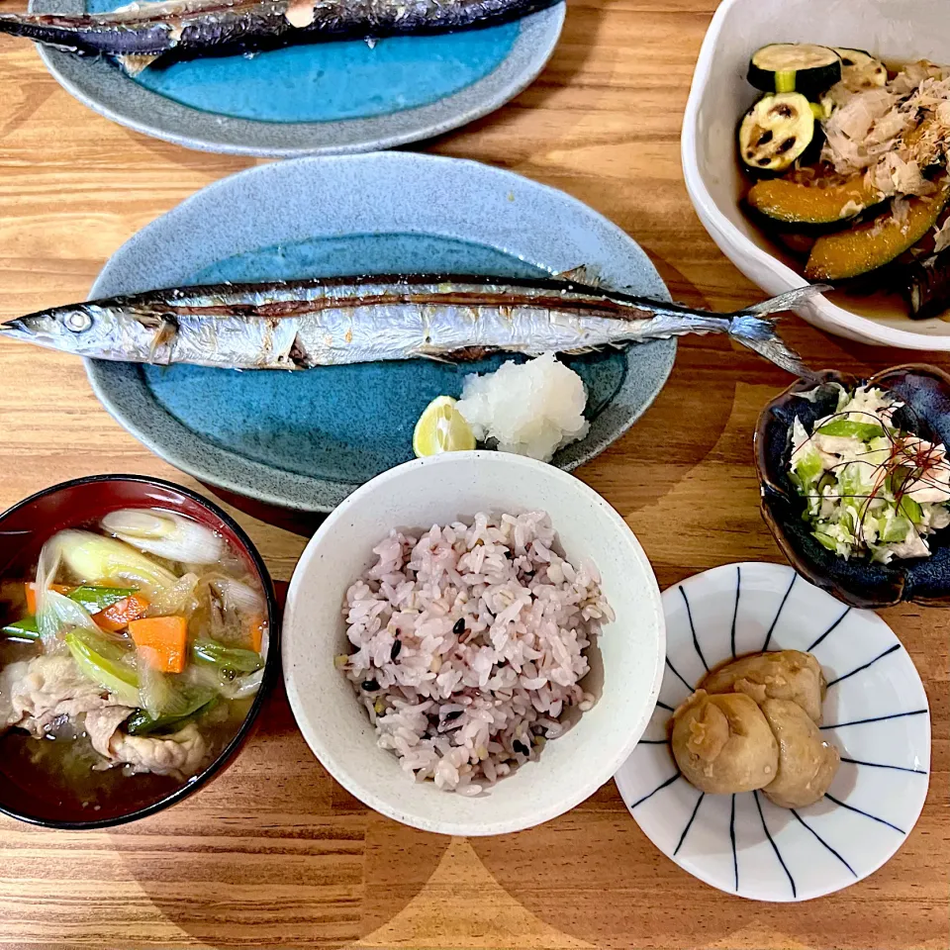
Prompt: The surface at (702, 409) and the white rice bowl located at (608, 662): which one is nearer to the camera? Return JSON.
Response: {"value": "white rice bowl located at (608, 662)"}

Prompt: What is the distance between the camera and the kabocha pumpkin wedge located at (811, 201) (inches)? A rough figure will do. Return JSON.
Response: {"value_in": 17}

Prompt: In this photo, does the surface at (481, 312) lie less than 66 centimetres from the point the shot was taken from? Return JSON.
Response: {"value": true}

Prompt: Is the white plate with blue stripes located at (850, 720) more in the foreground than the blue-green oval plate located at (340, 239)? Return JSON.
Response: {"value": true}

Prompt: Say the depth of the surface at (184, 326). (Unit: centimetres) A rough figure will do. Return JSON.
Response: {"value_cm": 43}

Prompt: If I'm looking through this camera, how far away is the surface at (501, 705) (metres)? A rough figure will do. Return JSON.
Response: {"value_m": 0.35}

